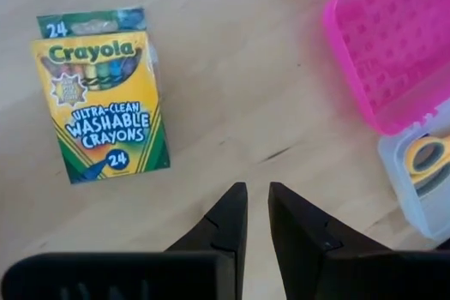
The real-world length of the green-yellow crayon box at (103, 94) comes to approximately 118 mm.
Along the camera's viewing axis, the green-yellow crayon box at (103, 94) is 184 mm out.
The green-yellow crayon box at (103, 94) measures 71 mm across.
